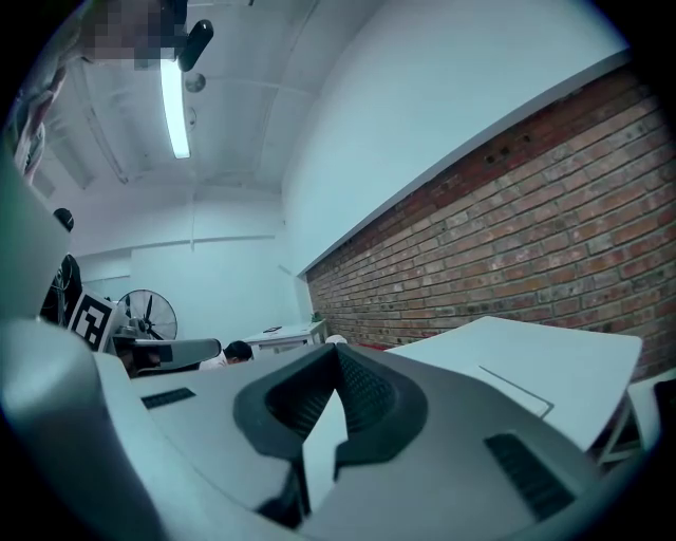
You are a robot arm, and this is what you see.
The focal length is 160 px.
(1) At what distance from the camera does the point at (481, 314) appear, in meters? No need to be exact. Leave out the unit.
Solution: 0.55
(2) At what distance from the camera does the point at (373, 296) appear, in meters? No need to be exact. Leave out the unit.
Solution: 1.17
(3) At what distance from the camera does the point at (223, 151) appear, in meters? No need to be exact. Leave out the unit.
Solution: 1.72
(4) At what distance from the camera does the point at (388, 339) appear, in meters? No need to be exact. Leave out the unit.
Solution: 1.06
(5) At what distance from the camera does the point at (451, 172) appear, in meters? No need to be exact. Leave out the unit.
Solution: 0.60
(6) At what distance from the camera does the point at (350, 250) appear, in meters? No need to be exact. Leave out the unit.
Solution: 1.37
